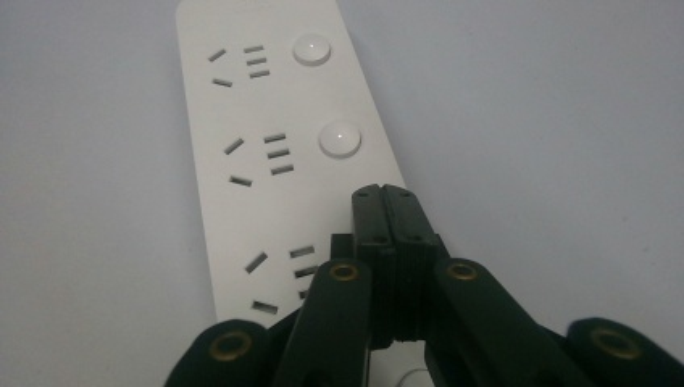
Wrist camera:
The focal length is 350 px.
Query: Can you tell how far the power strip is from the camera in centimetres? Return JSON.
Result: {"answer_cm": 12.2}
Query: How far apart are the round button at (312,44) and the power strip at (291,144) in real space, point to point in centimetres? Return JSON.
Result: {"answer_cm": 4.4}
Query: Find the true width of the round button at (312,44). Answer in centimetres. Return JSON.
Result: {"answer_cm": 1.4}
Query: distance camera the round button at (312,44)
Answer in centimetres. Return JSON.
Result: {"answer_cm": 13.7}
